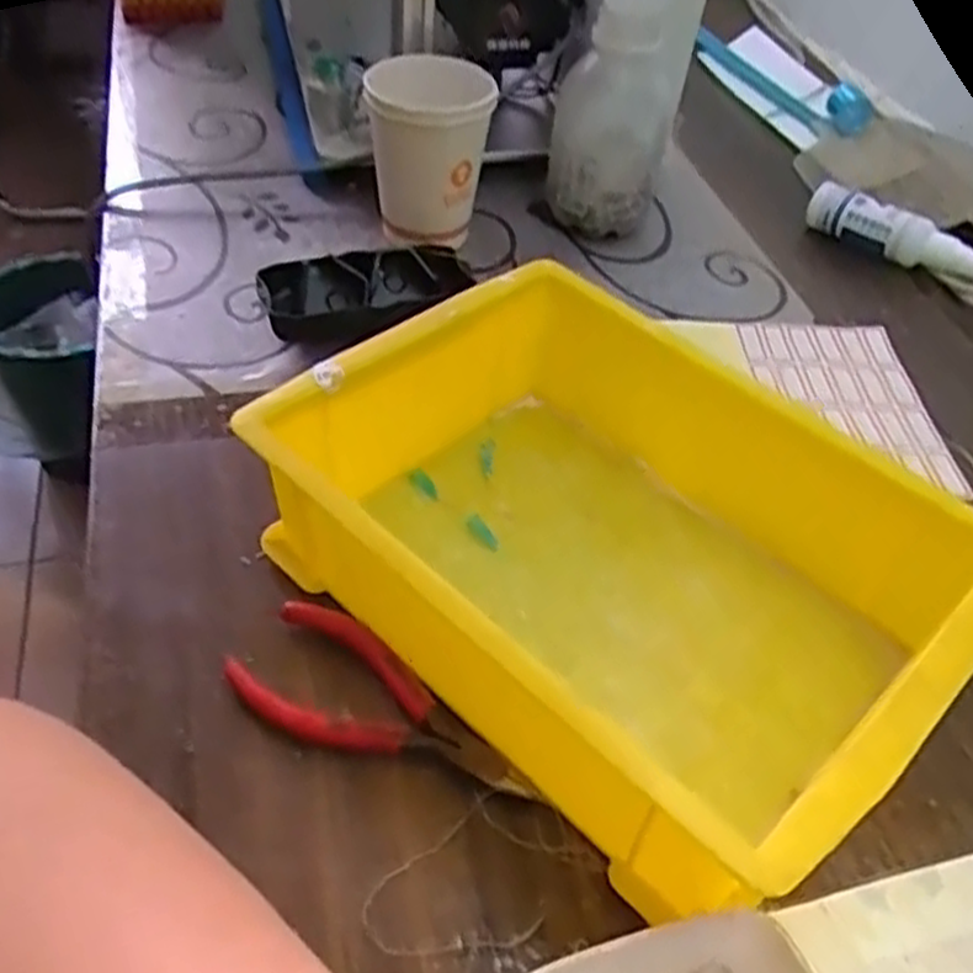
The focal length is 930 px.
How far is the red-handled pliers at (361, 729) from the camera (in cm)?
33.5
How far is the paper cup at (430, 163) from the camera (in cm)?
54.3
